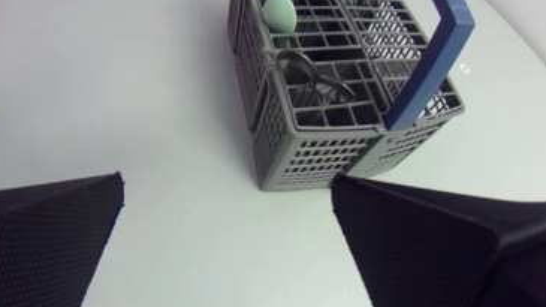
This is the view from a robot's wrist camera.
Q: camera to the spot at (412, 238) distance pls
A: Approx. 7.3 cm.
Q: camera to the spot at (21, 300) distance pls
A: Approx. 5.3 cm.
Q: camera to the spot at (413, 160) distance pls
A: Approx. 35.1 cm.
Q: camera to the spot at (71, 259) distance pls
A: Approx. 7.6 cm.
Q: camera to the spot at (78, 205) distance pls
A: Approx. 7.9 cm.
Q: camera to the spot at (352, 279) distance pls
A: Approx. 28.6 cm.
